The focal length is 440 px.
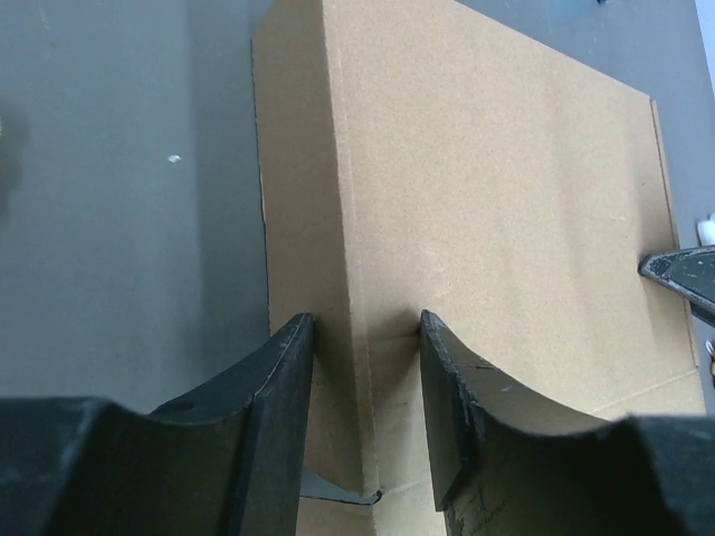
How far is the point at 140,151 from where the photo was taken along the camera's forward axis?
0.16 m

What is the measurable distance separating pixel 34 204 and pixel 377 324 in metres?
0.12

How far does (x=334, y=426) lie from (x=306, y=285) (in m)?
0.05

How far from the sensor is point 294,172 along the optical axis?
0.16m

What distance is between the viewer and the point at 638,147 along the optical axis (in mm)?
264

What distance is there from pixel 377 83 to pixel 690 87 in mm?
560

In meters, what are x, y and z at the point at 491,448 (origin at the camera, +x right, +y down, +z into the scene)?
(0.013, 0.019, 0.045)

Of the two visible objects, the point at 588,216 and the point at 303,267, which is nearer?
the point at 303,267

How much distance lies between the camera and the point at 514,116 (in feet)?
0.64

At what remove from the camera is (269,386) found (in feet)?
0.28

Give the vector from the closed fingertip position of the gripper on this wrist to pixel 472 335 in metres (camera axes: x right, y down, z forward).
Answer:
(0.039, 0.005, 0.011)

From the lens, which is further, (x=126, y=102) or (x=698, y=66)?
(x=698, y=66)

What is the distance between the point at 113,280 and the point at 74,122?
0.183ft

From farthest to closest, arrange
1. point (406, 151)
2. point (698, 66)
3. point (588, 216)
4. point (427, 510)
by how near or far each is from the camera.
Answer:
point (698, 66), point (588, 216), point (406, 151), point (427, 510)

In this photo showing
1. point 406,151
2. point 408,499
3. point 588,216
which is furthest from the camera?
point 588,216

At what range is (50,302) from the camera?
5.37 inches

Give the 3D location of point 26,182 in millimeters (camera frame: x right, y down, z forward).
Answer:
(-107, -27, 137)

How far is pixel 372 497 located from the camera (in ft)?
0.42

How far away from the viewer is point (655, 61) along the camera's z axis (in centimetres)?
46.6

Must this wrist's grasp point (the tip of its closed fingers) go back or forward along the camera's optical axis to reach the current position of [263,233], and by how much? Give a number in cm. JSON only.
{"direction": "forward", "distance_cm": 3.2}

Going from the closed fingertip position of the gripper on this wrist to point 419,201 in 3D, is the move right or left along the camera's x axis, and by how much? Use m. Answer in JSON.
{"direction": "right", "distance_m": 0.019}

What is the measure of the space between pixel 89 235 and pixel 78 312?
2.6 cm

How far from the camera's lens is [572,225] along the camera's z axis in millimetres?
209

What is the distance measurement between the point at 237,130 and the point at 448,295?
0.11m

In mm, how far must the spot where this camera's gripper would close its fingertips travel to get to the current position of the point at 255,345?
51

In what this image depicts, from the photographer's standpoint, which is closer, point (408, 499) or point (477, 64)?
point (408, 499)

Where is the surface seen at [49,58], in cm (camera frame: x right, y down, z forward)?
(-10.5, -7.1, 14.5)
